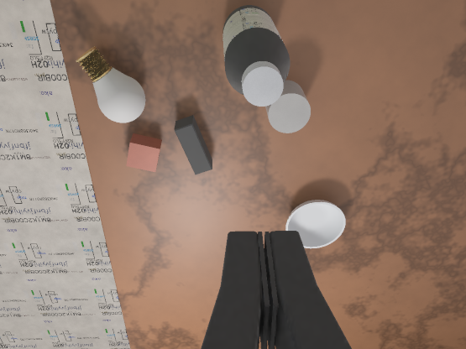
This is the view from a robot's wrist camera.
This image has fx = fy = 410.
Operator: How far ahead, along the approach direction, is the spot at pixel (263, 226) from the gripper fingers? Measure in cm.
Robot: 35.4 cm
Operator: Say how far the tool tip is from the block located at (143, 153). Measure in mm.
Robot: 369 mm
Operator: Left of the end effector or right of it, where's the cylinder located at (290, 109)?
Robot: right
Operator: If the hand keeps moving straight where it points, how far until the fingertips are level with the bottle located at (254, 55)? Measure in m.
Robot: 0.216 m
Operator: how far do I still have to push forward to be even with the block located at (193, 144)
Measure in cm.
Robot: 32.4 cm
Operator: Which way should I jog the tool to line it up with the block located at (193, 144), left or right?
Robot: left
